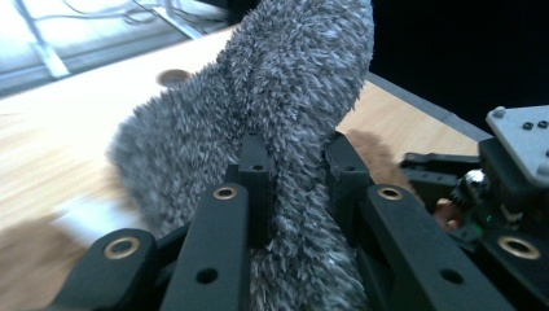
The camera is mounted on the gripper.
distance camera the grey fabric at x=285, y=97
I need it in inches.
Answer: 3.9 inches
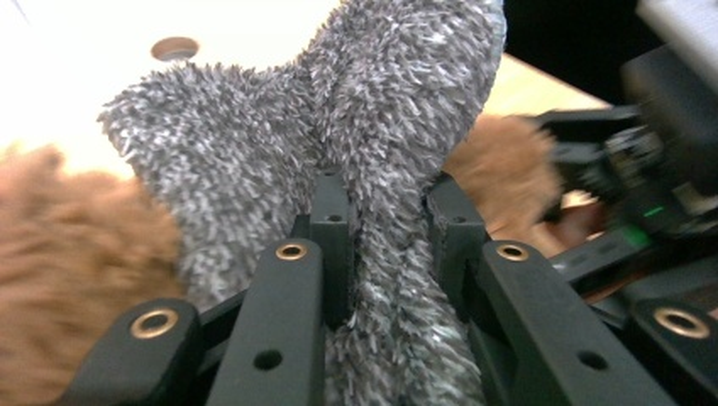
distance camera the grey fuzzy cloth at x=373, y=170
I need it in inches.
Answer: 3.7 inches
